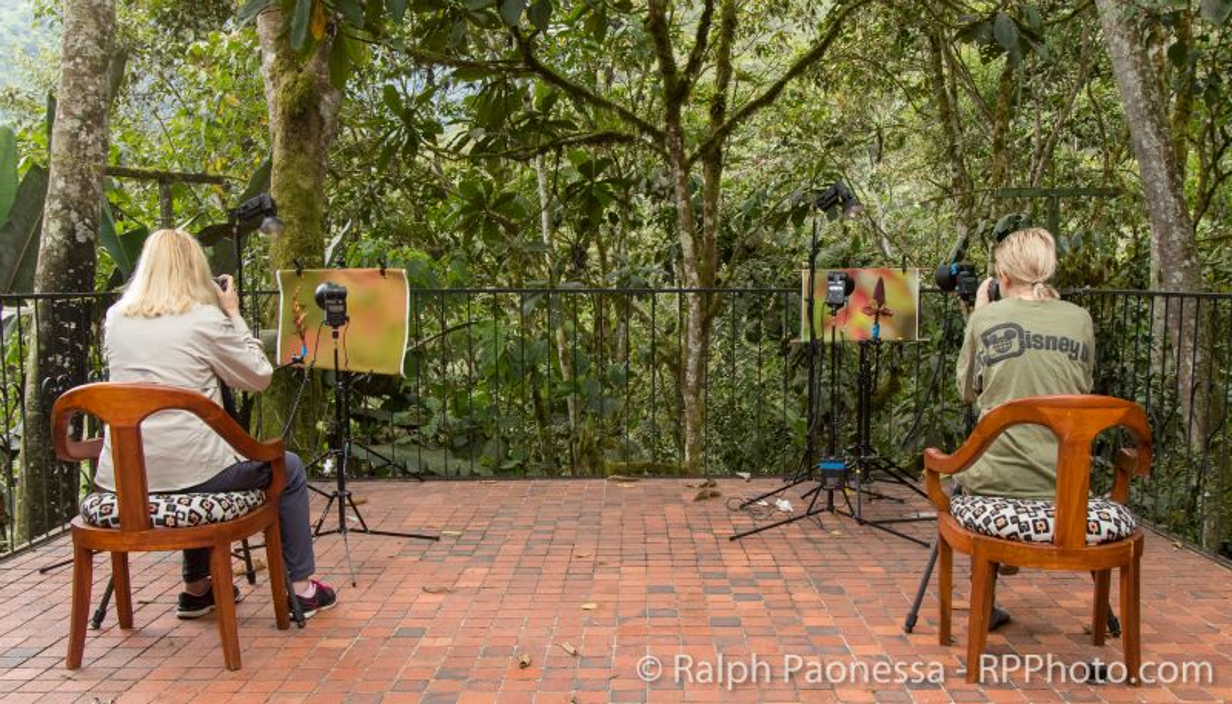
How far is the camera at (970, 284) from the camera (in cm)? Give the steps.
Edge pixels: (936, 268), (1000, 297)
Physical size ~ 32.5 cm
Apparent size = sqrt((1000 - 936)**2 + (297 - 268)**2) = 70 px
Focal length ~ 990 px
Distance from the camera = focal length * physical size / apparent size = 990 * 32.5 / 70 = 459.6 cm
